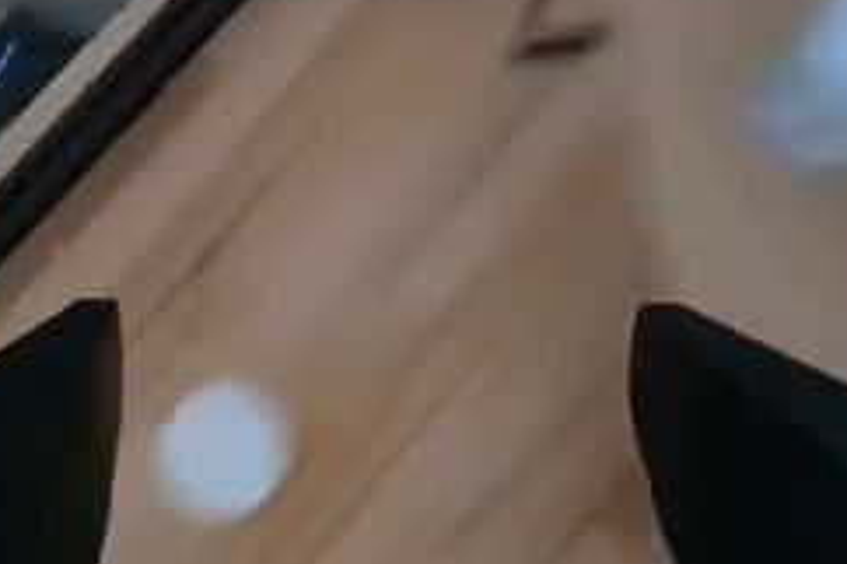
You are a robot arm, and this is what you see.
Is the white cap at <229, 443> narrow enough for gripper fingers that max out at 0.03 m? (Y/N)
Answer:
N
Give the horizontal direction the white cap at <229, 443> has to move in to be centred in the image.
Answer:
right
